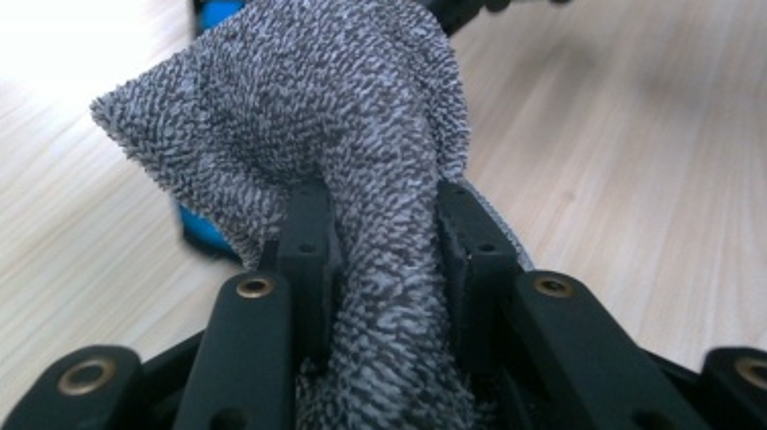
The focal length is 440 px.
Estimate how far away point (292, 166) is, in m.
0.098
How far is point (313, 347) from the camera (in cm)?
7.5
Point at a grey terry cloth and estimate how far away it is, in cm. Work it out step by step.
Pixel: (311, 92)
Opposite edges: (232, 19), (448, 348)
Size in the image = sqrt((448 - 232)^2 + (348 - 19)^2) = 394 px
Physical size: about 8.1 cm
Depth = focal length * physical size / size in the image = 440 * 8.1 / 394 = 9.0 cm
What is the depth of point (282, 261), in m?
0.072
